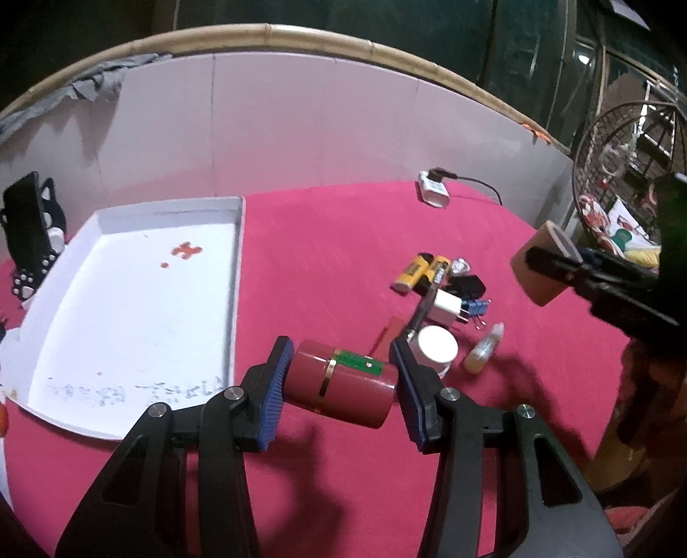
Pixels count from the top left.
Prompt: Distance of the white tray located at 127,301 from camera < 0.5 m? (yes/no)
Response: Yes

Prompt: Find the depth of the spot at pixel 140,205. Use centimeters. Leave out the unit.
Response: 28.3

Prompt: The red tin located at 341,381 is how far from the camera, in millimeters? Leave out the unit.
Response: 90

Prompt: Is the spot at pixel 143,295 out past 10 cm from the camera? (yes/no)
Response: Yes

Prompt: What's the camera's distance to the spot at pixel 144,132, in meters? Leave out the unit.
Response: 0.259

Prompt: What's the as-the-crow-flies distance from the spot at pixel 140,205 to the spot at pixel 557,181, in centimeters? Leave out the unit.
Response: 180.8

